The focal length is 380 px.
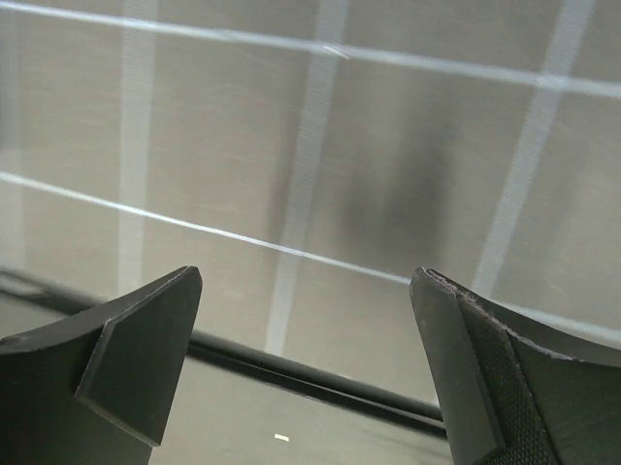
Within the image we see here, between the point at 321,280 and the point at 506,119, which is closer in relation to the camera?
the point at 506,119

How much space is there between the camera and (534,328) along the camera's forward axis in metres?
0.086

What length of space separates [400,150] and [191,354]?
19.0 cm

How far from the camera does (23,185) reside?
26.8cm

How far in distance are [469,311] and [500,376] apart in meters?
0.020

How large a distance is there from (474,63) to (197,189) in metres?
0.163

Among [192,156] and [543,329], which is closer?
[543,329]

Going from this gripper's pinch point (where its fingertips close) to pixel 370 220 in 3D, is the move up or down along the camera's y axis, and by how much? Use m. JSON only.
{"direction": "up", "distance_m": 0.024}

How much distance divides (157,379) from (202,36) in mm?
180

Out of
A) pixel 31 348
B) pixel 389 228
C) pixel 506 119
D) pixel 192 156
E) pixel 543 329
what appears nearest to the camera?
pixel 31 348

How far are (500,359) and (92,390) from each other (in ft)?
0.287

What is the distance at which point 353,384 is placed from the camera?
0.233 m

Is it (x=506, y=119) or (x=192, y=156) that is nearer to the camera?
(x=506, y=119)

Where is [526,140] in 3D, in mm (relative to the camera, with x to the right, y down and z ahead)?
(100, -43, 176)

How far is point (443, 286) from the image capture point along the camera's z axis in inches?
4.76

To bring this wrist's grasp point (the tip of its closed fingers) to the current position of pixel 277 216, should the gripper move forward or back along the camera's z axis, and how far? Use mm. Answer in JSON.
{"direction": "forward", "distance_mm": 70}

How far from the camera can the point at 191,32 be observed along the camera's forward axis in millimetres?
208

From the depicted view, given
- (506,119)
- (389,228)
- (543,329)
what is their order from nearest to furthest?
(543,329) → (506,119) → (389,228)

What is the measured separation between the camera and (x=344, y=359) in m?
0.229

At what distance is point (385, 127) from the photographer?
0.192 m

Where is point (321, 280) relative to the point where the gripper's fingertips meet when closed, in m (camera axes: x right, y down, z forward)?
(0.008, 0.010, 0.072)

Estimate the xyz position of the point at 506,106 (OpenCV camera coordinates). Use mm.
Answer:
(90, -59, 175)

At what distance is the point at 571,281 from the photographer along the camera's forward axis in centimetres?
18.5

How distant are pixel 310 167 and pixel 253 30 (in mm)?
77

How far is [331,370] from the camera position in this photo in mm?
234

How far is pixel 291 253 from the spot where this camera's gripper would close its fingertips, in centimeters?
7.4

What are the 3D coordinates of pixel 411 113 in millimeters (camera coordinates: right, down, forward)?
(49, -59, 187)
